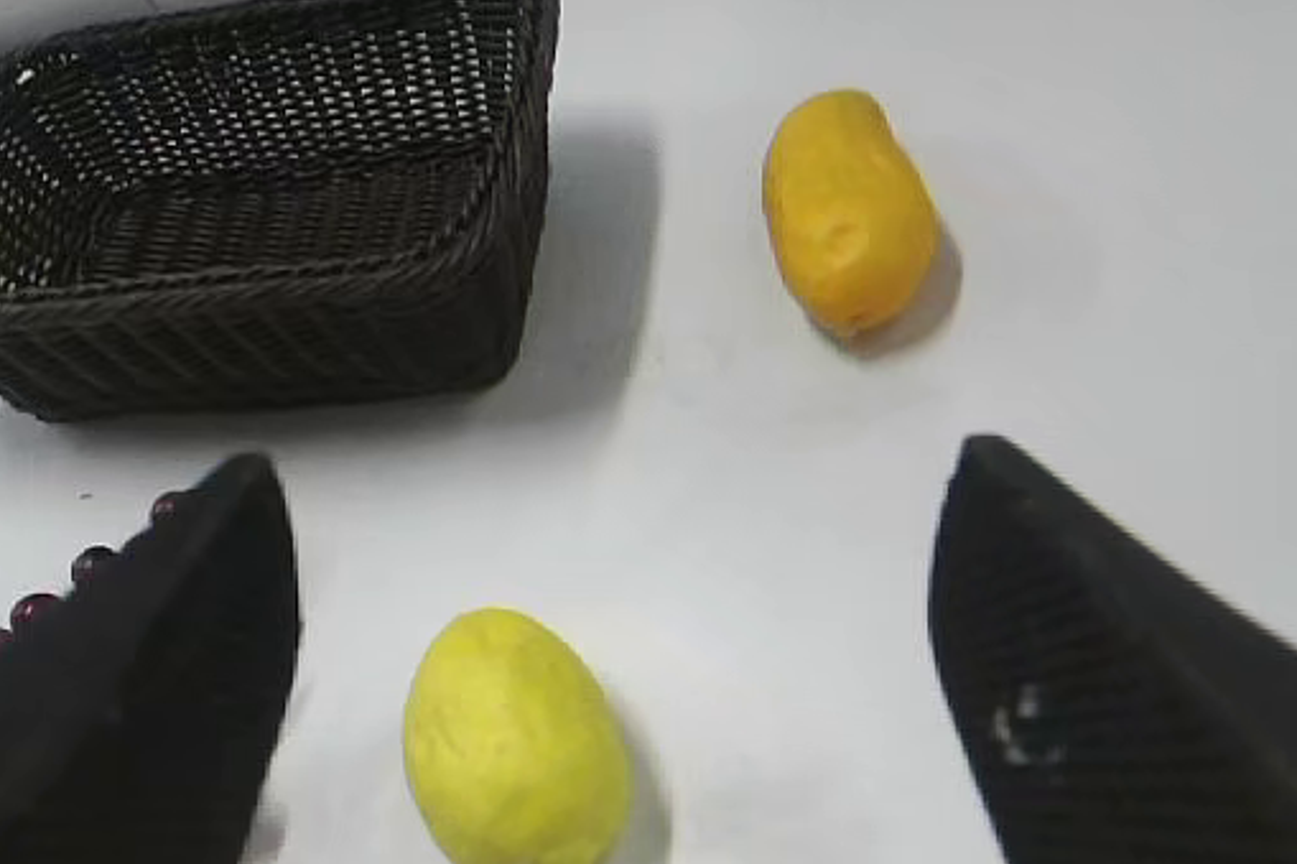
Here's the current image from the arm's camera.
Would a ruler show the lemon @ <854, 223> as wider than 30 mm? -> yes
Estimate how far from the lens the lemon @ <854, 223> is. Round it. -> 0.44 m
